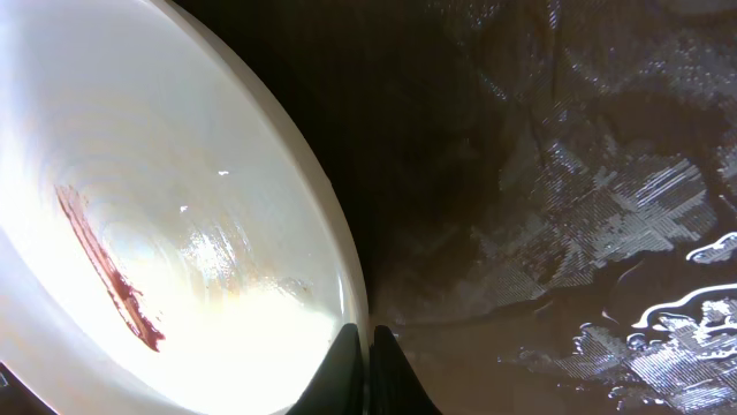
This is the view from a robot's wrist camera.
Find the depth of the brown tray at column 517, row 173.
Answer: Somewhere near 85 mm.
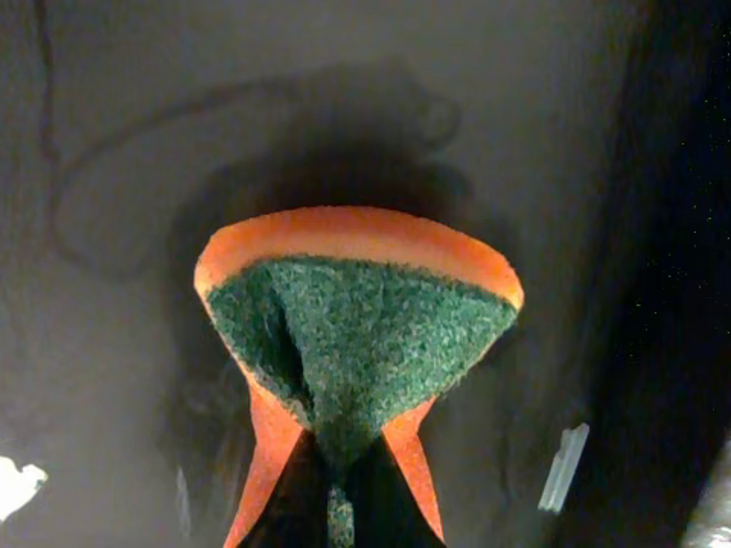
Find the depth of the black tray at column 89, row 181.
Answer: Somewhere near 104 mm.
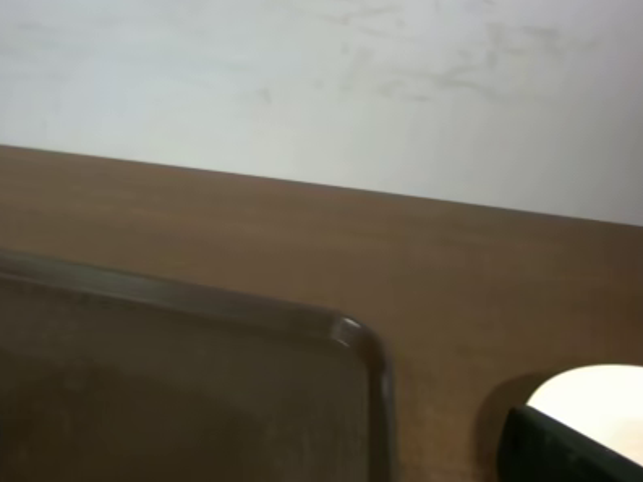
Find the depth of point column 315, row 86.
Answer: Somewhere near 584 mm.
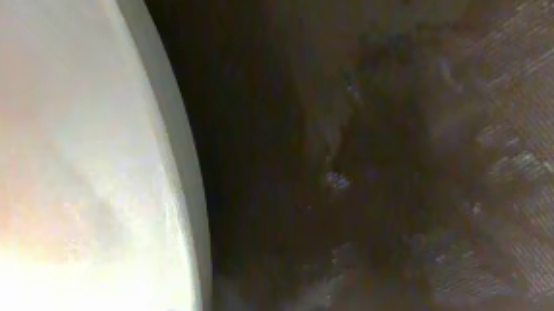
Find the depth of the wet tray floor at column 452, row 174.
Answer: Somewhere near 91 mm.
